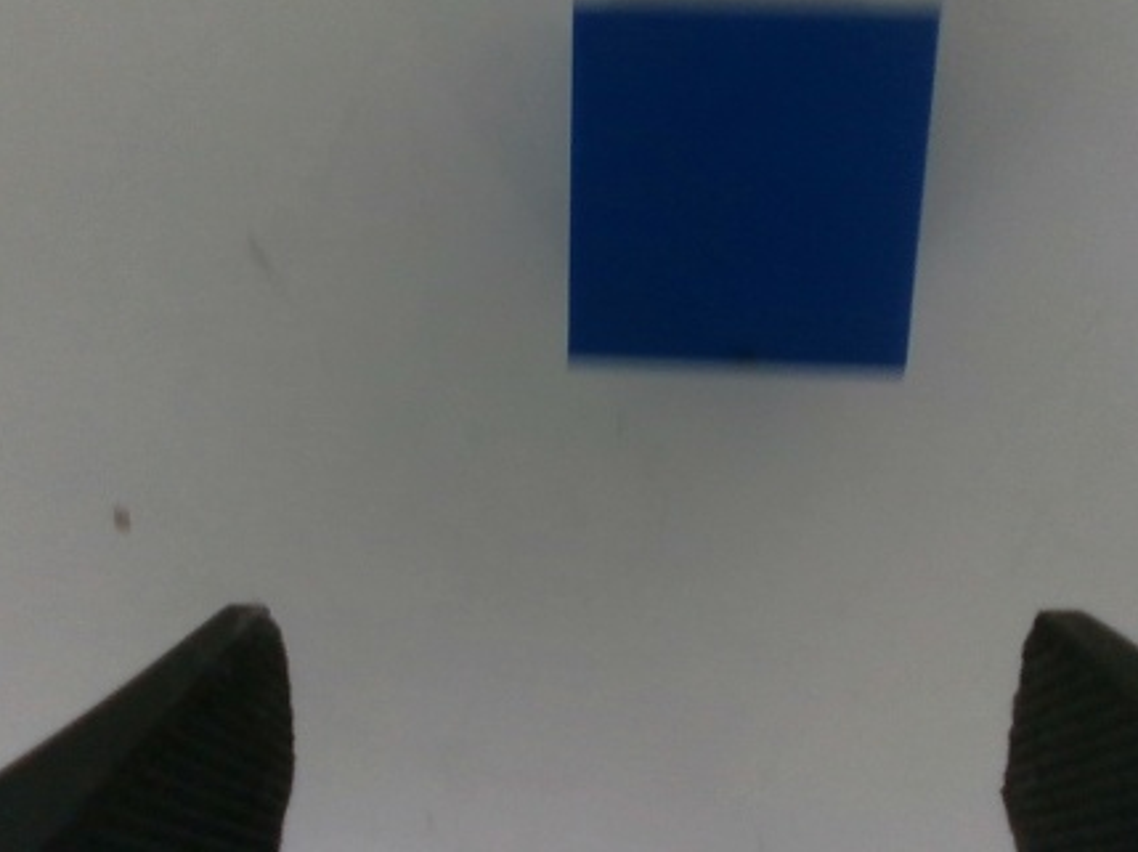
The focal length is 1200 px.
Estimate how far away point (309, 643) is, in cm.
24.4
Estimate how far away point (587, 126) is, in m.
0.170
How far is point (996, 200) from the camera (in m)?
0.215
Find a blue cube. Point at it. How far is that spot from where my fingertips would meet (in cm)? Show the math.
Where the fingertips would meet: pixel (642, 704), depth ≈ 11.9 cm
Blue cube: pixel (749, 104), depth ≈ 16.8 cm
Ahead = object depth - fingertip depth = 16.8 - 11.9 = 4.9 cm
Right of the fingertips ≈ 1.8 cm
Down from the fingertips ≈ -7.1 cm
Total distance = √(ahead² + right² + down²) = √(4.9² + 1.8² + (-7.1)²) = 8.8 cm
